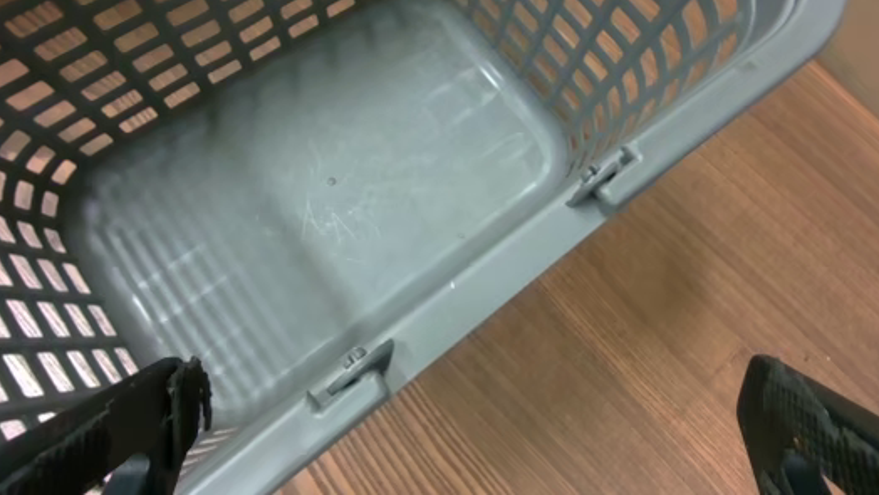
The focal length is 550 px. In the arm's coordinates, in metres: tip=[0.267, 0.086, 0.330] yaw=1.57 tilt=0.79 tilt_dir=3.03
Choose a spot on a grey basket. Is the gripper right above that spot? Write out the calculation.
Grey basket: at (302, 202)
Where the gripper would land: (415, 382)
Gap right in the image ≈ -0.093 m
Gap up in the image ≈ 0.133 m
Image right, in the arm's axes = (cos(yaw), sin(yaw)) = (cos(1.57), sin(1.57)) = (0.001, 1.000)
Image up, in the arm's axes = (-sin(yaw), cos(yaw)) = (-1.000, 0.001)
Move = gap right × image right + gap up × image up = -0.093 × (0.001, 1.000) + 0.133 × (-1.000, 0.001) = (-0.133, -0.093) m
Target = tip + move = (0.267, 0.086) + (-0.133, -0.093) = (0.134, -0.007) m
Length of the move = √((-0.133)² + (-0.093)²) = 0.162 m
Lined up (within 0.02 m)? 0.162 ≥ 0.02, so no
